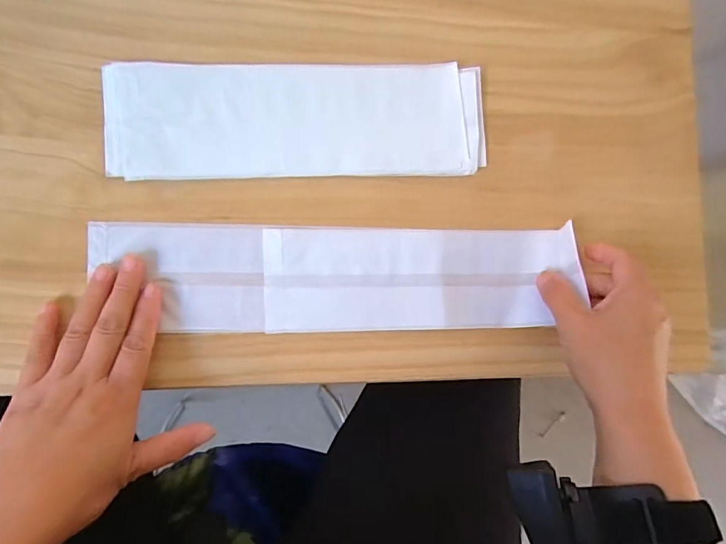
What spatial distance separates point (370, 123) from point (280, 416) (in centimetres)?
61.8

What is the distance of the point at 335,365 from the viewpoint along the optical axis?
0.33 meters

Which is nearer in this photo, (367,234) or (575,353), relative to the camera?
(575,353)

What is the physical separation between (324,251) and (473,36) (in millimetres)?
214

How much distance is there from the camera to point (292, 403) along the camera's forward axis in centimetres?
81.3

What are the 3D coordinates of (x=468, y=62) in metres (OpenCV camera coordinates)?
(0.083, -0.168, 0.371)

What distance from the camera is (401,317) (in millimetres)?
340

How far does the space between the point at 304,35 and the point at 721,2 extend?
0.52 meters

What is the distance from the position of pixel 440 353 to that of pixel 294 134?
0.20 metres

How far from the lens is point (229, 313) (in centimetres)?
31.2

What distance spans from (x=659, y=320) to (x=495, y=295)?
10.5 centimetres

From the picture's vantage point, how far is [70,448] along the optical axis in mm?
232

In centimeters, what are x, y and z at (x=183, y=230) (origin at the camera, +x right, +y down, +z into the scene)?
(-12.6, -2.9, 31.0)

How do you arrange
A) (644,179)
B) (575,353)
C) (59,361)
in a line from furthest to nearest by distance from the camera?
(644,179) > (575,353) > (59,361)

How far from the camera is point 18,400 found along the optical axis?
0.833ft

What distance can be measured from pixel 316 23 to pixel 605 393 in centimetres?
32.3

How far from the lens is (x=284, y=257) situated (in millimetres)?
324

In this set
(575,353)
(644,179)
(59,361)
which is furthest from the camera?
(644,179)

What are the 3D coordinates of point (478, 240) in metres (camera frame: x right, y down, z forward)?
(0.089, -0.025, 0.362)

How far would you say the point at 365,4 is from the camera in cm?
35.6

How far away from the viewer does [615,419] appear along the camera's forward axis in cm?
27.0

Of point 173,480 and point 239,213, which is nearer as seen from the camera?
point 239,213
